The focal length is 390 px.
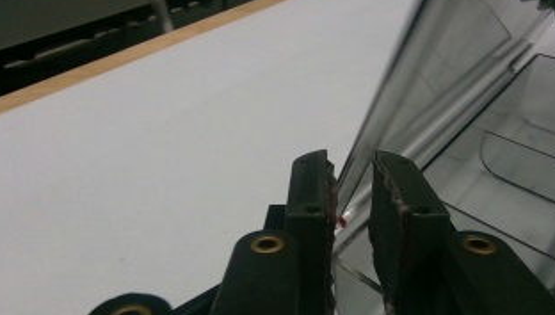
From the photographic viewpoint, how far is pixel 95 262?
0.189m

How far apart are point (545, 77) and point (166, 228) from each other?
0.742 feet

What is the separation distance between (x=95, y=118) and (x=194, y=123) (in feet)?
0.249

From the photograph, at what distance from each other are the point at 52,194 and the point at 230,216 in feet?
0.351

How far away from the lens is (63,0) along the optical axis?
1.488 meters

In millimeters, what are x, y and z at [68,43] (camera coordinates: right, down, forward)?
(-1005, -549, 1990)

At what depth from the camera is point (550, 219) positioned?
172mm

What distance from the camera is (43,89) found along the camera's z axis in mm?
353

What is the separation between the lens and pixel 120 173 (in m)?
0.238

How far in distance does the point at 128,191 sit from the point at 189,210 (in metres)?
0.042

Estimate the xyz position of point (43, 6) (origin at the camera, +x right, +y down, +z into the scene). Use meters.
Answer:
(-0.833, -0.541, 1.487)

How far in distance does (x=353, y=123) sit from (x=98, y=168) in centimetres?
16.0

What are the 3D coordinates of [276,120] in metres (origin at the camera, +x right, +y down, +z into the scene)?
(0.000, -0.025, 0.264)

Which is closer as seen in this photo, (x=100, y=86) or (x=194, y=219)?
(x=194, y=219)

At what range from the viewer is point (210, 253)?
0.185 m

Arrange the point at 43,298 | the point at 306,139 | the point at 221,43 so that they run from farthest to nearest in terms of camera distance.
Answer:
the point at 221,43 → the point at 306,139 → the point at 43,298

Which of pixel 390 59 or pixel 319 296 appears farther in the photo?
pixel 390 59

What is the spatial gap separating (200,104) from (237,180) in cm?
9.1

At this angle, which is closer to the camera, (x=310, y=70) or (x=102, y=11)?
(x=310, y=70)

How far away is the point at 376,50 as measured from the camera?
32.8 centimetres

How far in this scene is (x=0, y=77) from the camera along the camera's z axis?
1.835 m

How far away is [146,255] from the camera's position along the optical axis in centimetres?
18.8

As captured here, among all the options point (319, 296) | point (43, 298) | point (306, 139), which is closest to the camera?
point (319, 296)
